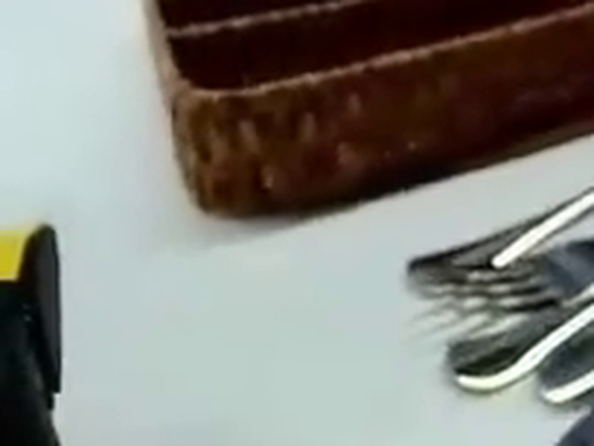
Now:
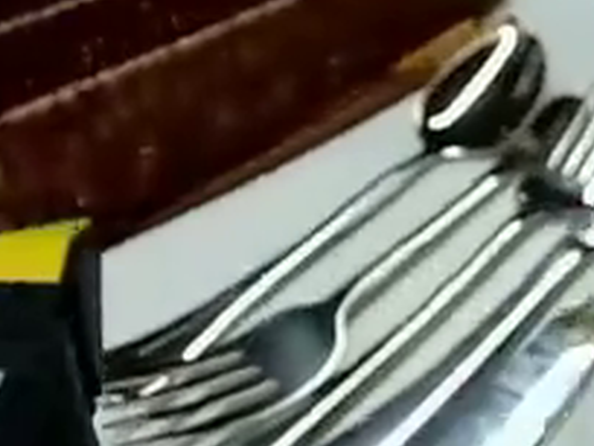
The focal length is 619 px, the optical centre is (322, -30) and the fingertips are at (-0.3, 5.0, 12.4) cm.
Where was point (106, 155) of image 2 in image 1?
[440, 108]
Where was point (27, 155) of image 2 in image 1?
[381, 96]
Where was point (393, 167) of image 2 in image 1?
out of view
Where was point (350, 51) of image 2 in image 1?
out of view
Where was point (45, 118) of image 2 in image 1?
[408, 69]
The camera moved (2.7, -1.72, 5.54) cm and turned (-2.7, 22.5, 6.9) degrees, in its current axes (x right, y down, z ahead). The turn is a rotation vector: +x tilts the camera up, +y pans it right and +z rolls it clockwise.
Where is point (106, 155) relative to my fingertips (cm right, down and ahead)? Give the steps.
Match in image 1: (440, 108)
Lens distortion: too large to triangulate
Estimated depth ≈ 18.4 cm
Right of the camera ≈ -6.9 cm
Down from the camera ≈ 6.0 cm
From the fingertips = (right, down, depth) − fingertips = (-6.9, 6.0, 18.4) − (-0.3, 5.0, 12.4) = (-6.6, 1.0, 6.0) cm
If I closed now, would that point be between the fingertips? no
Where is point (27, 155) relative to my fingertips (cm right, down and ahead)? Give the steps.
Match in image 1: (381, 96)
Lens distortion: too large to triangulate
Estimated depth ≈ 16.5 cm
Right of the camera ≈ -8.9 cm
Down from the camera ≈ 5.6 cm
From the fingertips = (right, down, depth) − fingertips = (-8.9, 5.6, 16.5) − (-0.3, 5.0, 12.4) = (-8.6, 0.6, 4.1) cm
If I closed now, would that point be between the fingertips? no
